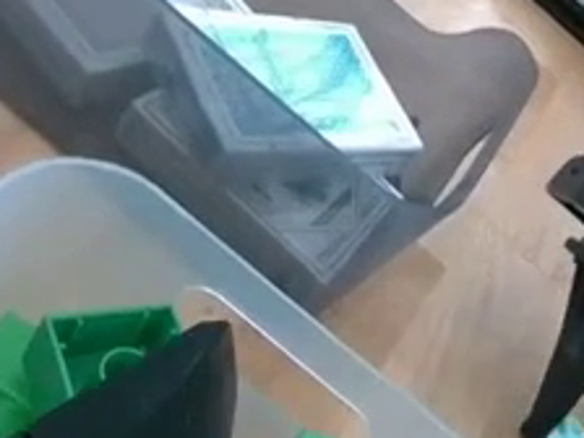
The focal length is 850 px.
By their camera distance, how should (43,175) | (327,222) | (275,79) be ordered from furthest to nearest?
1. (275,79)
2. (327,222)
3. (43,175)

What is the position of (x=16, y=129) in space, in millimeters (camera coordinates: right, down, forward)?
(-91, -30, 293)

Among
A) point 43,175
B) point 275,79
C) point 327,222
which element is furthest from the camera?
point 275,79

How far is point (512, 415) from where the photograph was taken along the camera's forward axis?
324mm

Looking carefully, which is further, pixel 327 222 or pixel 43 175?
pixel 327 222

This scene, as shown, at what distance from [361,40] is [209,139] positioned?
118 mm

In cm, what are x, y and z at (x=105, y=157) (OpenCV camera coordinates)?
(-6.1, -2.0, 28.7)

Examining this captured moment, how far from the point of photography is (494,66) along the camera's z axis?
33.3 cm

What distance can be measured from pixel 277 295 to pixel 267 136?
2.37 inches

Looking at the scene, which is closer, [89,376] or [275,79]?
[89,376]

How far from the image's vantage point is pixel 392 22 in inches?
13.75

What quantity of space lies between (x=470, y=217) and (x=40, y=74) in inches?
7.90

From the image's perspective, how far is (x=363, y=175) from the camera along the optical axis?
236 mm

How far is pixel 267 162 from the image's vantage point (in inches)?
9.82

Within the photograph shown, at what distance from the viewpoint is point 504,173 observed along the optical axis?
1.377 ft

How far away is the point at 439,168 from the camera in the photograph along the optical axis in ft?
1.101

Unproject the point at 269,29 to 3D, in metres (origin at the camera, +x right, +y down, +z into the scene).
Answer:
(-0.008, -0.071, 0.318)

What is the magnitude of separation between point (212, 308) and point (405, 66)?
0.179 m

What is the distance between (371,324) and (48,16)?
0.155 meters

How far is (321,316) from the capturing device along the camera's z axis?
309 mm

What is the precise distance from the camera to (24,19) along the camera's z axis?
0.857 feet

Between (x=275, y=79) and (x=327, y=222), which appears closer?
(x=327, y=222)

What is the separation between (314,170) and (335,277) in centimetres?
4.6
